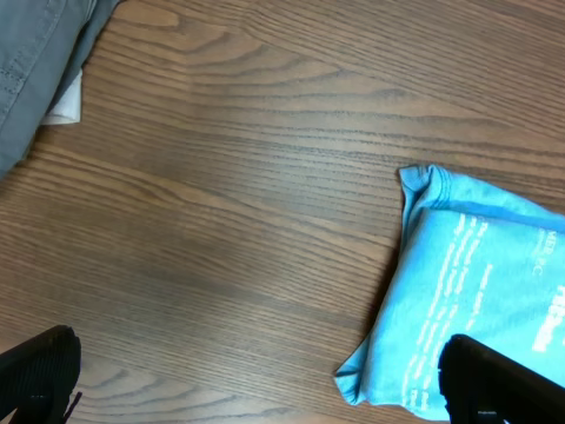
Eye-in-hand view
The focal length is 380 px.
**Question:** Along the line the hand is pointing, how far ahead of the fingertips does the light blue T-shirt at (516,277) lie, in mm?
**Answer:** I'd say 173 millimeters.

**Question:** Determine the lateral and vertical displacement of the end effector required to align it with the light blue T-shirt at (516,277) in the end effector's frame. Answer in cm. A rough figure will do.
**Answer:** In the tool frame, pointing the fingers straight at the light blue T-shirt at (516,277) calls for a shift of 20 centimeters to the right and 10 centimeters down.

